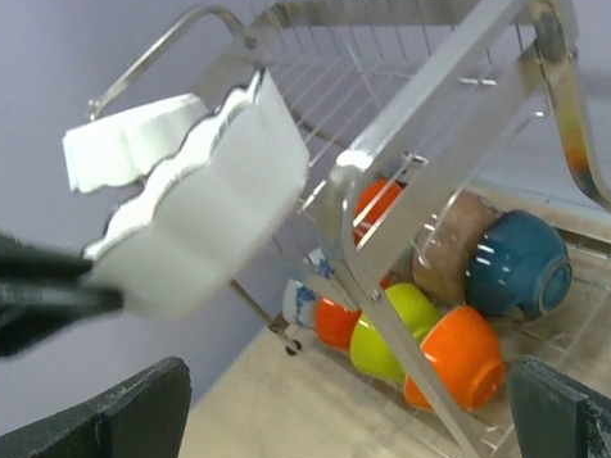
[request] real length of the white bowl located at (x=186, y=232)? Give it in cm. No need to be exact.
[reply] 10 cm
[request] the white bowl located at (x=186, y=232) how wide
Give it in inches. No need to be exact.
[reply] 2 in
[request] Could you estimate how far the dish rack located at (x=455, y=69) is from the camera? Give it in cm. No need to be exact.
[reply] 27 cm
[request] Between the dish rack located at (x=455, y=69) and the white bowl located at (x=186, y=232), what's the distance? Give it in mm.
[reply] 154 mm
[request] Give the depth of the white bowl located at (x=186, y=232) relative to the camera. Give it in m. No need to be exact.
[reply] 0.22 m
